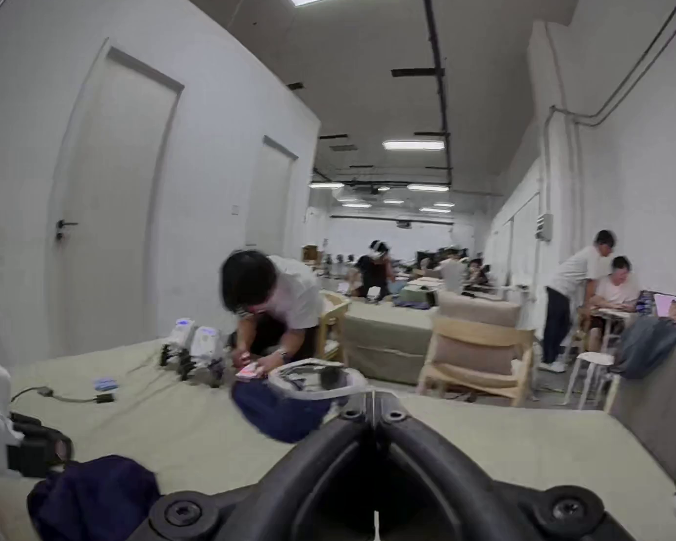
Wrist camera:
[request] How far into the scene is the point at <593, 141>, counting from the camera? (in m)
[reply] The point at <593, 141> sits about 2.377 m away.
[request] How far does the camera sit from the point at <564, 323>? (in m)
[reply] About 2.083 m from the camera.
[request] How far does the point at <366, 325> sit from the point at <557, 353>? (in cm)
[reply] Roughly 201.4 cm in a straight line.
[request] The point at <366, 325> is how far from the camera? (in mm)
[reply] Estimated at 2042 mm.
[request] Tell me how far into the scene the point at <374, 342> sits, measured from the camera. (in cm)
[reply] Estimated at 202.0 cm.
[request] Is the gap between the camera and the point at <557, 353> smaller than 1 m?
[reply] No
